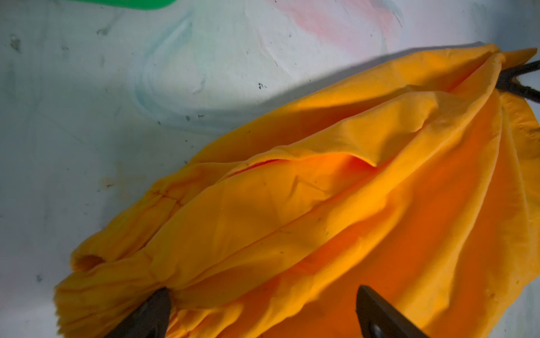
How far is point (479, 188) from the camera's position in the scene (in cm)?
18.5

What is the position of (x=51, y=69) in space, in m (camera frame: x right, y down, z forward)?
(-0.123, -0.052, 0.106)

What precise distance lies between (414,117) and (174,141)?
0.645 ft

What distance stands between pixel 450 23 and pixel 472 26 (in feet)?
0.181

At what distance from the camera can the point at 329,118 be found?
16.5cm

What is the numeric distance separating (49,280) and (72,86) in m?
0.104

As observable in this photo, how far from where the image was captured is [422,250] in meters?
0.166

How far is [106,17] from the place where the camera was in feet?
0.389

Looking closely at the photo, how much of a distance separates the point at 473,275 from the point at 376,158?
16.0cm

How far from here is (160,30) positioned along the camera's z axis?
5.13 inches

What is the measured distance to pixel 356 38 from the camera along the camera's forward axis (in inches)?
7.93

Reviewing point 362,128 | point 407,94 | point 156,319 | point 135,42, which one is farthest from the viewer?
point 407,94

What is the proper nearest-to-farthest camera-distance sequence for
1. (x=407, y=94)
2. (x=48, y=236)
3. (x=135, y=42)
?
1. (x=48, y=236)
2. (x=135, y=42)
3. (x=407, y=94)

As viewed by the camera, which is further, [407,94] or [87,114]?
[407,94]

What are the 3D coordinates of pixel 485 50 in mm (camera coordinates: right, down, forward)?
(257, -131, 250)

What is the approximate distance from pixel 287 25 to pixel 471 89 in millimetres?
213

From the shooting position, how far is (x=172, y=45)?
0.133m

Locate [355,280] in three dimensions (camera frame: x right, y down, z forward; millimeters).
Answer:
(68, 84, 149)

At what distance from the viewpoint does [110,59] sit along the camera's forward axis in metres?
0.118

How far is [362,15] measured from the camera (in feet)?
0.676

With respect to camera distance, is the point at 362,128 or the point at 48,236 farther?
the point at 362,128

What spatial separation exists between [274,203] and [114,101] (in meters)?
0.116

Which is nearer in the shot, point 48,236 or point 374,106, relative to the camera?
point 48,236
